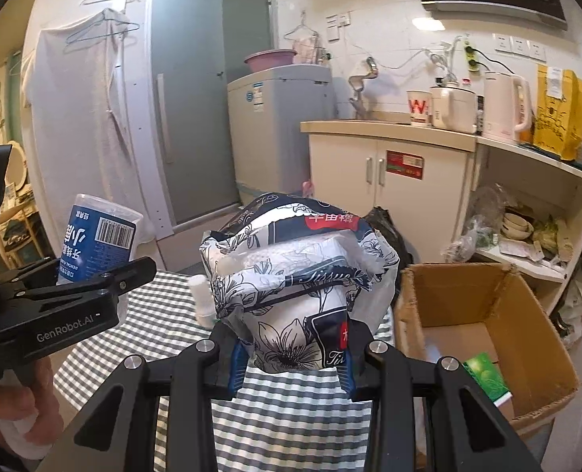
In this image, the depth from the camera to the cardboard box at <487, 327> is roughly 34.9 centimetres.
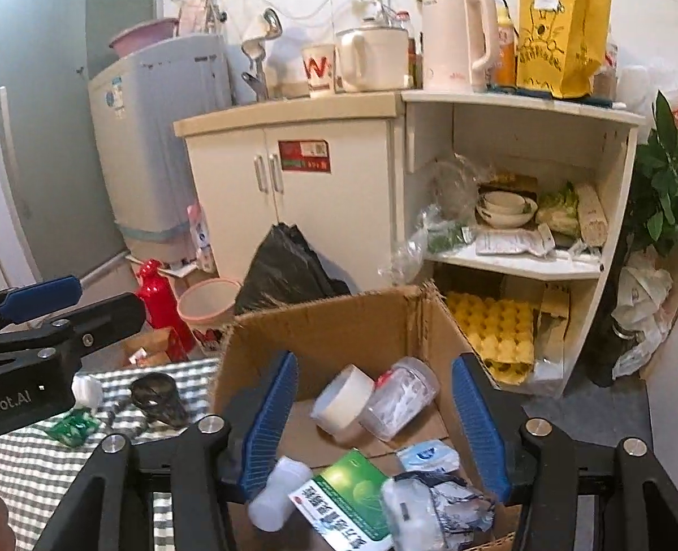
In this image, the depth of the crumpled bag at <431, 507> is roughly 19.7 centimetres.
